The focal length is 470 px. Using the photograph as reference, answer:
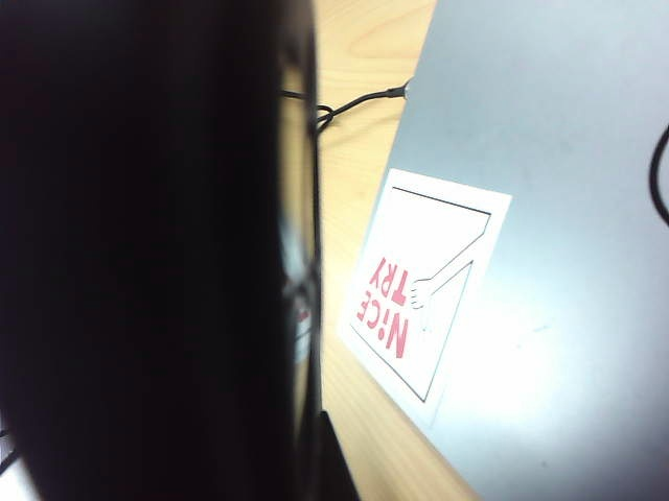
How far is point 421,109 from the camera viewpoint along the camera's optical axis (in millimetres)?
230

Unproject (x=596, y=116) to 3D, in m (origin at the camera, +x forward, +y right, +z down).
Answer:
(0.140, 0.075, -0.039)

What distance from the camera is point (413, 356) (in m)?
0.20

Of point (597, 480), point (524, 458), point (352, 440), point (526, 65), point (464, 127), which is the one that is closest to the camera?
point (597, 480)

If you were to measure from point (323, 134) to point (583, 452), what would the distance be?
0.34m

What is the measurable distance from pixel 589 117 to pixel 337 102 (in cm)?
27.6

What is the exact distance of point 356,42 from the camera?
1.258 ft

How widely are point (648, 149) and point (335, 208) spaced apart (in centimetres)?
24.5

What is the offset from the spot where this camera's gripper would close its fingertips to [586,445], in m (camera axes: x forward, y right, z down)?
(0.027, 0.072, 0.013)

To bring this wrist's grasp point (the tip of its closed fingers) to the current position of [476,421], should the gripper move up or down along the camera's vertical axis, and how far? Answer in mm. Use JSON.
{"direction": "down", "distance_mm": 20}

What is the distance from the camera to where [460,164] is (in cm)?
19.4

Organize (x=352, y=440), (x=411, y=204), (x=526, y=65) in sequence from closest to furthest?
(x=526, y=65) < (x=411, y=204) < (x=352, y=440)

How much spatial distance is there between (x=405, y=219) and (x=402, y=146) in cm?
4.1

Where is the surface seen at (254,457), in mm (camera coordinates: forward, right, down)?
(85, -15, 37)

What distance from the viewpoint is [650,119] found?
125 millimetres

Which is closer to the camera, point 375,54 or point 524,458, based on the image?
point 524,458

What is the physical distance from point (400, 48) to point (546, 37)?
0.523 ft

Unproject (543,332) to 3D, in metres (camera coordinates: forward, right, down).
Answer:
(0.142, 0.060, 0.025)

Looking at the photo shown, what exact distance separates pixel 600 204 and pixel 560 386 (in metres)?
0.05

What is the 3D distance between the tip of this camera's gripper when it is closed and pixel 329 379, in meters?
0.21

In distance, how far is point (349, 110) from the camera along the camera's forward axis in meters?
0.37

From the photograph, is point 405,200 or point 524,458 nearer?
point 524,458

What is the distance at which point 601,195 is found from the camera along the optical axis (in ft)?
0.44

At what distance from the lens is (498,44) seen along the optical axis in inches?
7.38

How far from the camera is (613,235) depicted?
0.420 ft

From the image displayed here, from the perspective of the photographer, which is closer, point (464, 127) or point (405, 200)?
point (464, 127)
